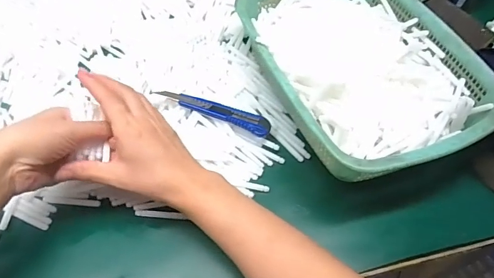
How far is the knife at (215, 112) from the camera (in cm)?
46.6
